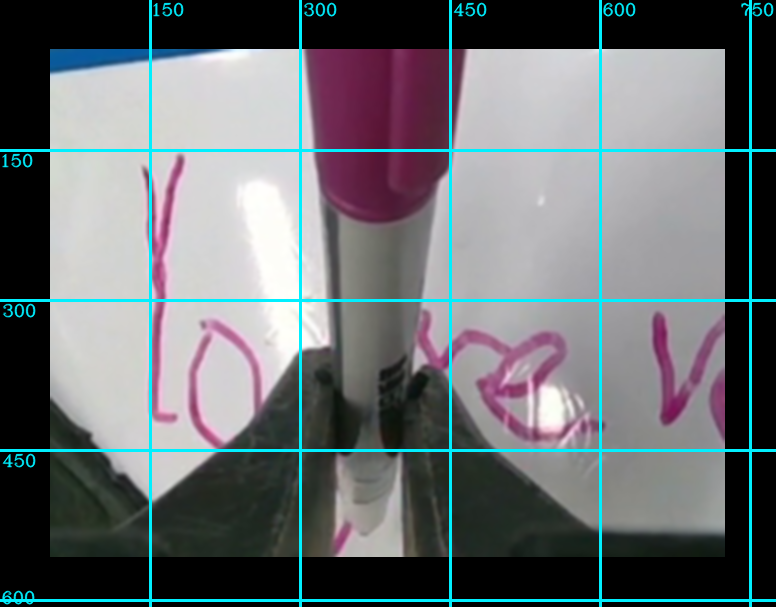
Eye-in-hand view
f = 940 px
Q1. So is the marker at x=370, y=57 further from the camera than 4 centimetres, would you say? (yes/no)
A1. yes

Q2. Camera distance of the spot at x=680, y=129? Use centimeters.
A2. Approximately 16.5 centimetres.

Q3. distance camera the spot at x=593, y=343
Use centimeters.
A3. 18.1 centimetres.

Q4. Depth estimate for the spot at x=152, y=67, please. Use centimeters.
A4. Close to 19.9 centimetres.

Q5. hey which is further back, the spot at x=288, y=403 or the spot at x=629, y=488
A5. The spot at x=629, y=488 is further.

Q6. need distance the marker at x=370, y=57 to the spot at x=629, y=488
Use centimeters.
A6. ~14.6 centimetres

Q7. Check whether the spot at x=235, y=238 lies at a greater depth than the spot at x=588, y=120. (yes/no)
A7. yes

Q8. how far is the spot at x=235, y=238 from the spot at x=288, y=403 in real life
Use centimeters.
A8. Straight line: 9.0 centimetres.

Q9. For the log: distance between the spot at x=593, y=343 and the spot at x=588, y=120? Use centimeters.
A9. About 4.3 centimetres apart.

